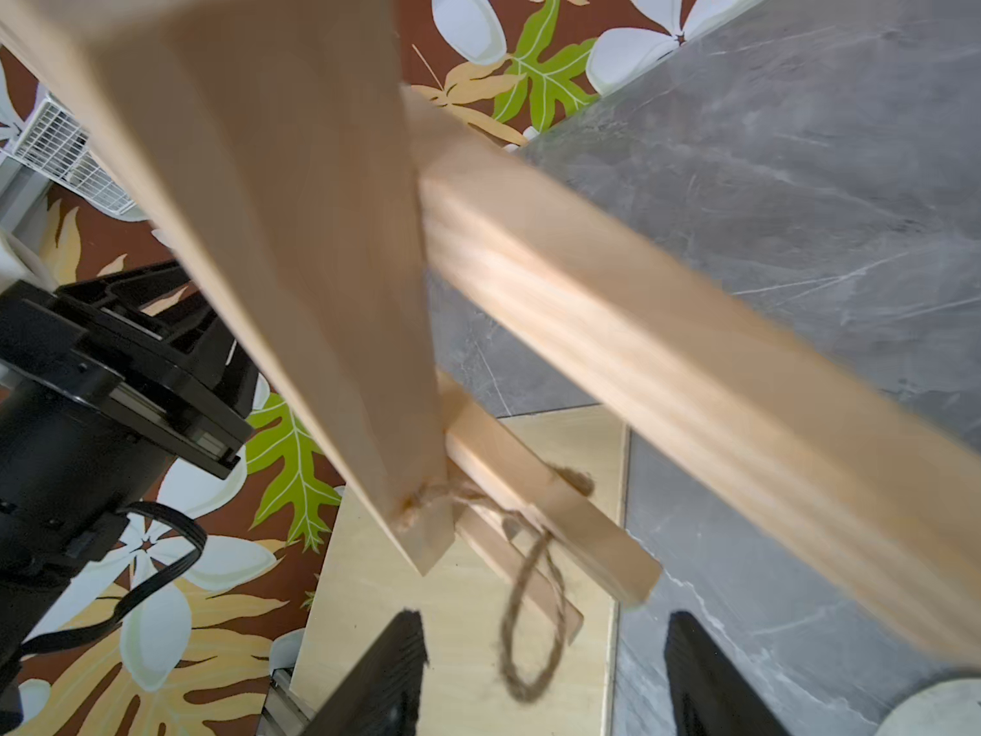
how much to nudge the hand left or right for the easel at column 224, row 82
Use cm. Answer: 2.8 cm to the left, roughly.
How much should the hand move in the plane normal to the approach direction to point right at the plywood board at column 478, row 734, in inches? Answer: The gripper should go 2.0 in to the left and 11.4 in down.
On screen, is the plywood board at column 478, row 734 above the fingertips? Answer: No.
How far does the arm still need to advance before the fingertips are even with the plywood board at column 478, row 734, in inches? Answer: Roughly 5.0 in.
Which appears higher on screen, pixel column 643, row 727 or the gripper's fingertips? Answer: In the photo, the gripper's fingertips appear higher than pixel column 643, row 727.
